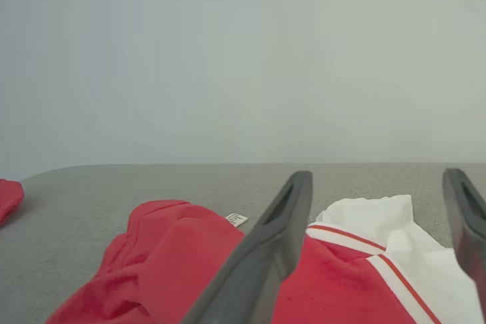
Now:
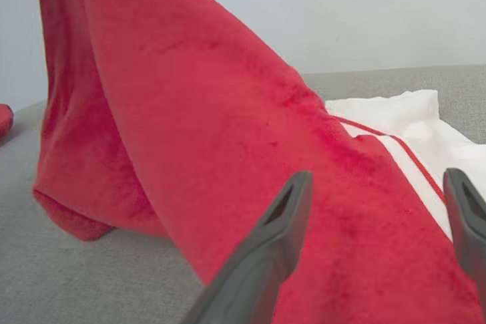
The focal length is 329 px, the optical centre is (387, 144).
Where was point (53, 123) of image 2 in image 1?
moved
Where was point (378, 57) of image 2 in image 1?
[363, 147]
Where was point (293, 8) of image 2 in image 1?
[291, 103]
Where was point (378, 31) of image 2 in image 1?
[364, 126]
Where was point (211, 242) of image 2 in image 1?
out of view
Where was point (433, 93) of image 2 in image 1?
[408, 197]
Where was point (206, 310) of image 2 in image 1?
on the gripper
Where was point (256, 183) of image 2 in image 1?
hidden
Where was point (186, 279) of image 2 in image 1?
out of view
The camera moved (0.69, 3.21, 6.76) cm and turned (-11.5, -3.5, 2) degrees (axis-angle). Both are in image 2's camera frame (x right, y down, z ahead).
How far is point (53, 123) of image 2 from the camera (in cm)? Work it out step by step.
Match in image 1: it moved, so can't triangulate
Depth ≈ 20.4 cm
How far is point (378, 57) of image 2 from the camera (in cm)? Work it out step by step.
Match in image 1: (363, 147)
Lens distortion: small
Without the rotation = (363, 147) rotated by (11.5, 3.5, -2) degrees = (382, 81)
Disparity in y = 81 - 57 = 24 px
Pixels from centre = 81 - 144 = -63 px
Depth = (focal length × move down - pixels from centre × move ahead) / disparity = (329 × 3.21 - (-63) × 6.76) / 24 = (1056.09 - (-425.88)) / 24 = 1481.97 / 24 = 61.7 cm
